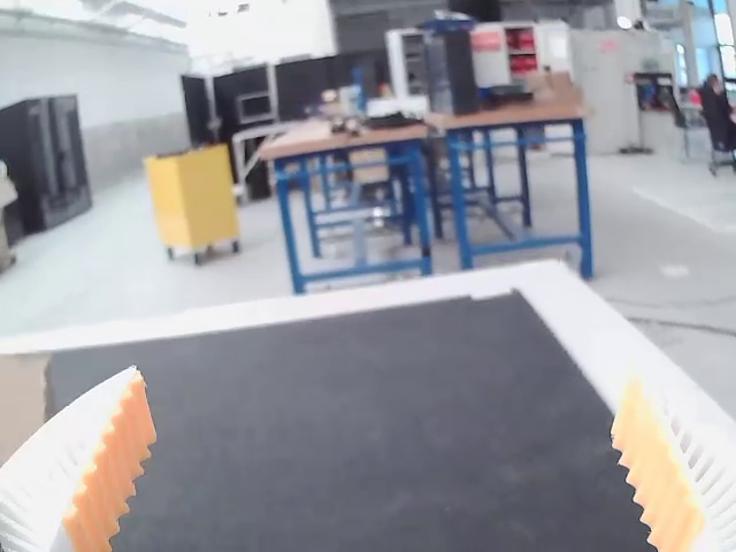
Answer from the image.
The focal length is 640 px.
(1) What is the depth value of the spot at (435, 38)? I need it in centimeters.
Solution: Roughly 303cm.
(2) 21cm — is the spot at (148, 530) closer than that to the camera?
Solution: no
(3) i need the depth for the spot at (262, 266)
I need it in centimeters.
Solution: The depth is 437cm.
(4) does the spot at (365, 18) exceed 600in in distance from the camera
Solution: no
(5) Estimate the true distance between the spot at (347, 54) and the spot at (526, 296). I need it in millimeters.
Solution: Around 6812mm.
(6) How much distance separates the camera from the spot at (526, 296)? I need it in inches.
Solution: 39in from the camera.
